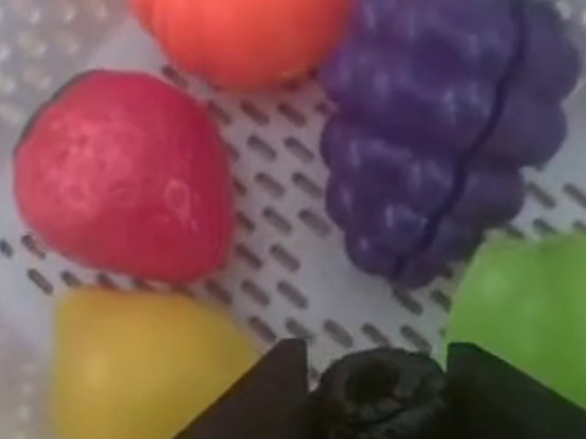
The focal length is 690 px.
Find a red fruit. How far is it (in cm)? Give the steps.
Pixel: (122, 161)
Edges: (16, 176), (229, 176)
Size in pixels = 229 - 16 = 213 px
True size ~ 4.2 cm
Depth = focal length * true size / size in pixels = 690 * 4.2 / 213 = 13.6 cm
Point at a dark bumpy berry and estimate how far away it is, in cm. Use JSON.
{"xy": [379, 437], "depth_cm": 9.3}
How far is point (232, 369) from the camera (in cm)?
13.6
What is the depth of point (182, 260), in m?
0.140
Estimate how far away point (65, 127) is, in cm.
13.1
